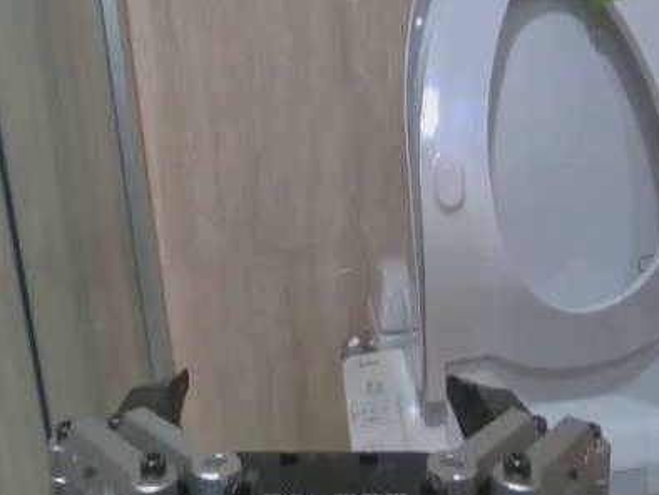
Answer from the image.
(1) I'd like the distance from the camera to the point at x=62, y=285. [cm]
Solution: roughly 75.3 centimetres
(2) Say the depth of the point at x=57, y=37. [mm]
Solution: roughly 790 millimetres
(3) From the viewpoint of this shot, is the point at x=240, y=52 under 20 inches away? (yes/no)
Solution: no
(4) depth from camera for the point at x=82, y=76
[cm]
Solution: roughly 82.1 centimetres
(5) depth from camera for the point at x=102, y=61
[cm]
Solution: roughly 85.2 centimetres
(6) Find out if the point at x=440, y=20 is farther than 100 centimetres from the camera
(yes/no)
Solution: no
